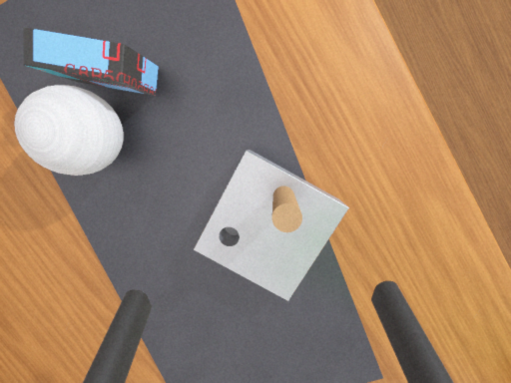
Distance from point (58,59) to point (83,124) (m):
0.05
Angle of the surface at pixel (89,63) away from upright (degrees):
90
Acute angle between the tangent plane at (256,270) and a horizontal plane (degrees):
0
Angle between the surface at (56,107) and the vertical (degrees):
55
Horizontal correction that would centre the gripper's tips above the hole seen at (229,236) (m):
0.03
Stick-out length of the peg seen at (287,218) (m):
0.06
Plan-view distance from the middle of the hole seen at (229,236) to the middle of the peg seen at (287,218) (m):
0.05
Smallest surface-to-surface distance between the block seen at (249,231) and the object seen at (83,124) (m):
0.09
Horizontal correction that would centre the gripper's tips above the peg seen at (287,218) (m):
0.04
